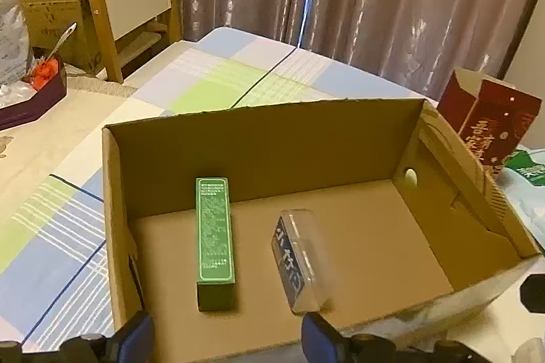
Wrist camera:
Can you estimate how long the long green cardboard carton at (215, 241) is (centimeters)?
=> approx. 12.7 centimeters
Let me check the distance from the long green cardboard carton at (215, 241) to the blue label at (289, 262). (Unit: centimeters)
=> approx. 7.0 centimeters
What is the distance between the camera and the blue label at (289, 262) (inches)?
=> approx. 13.6 inches
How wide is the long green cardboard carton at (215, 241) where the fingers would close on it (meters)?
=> approx. 0.031 meters
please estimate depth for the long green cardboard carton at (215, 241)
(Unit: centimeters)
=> approx. 33.4 centimeters
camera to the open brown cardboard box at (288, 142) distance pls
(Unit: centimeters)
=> approx. 37.7 centimeters
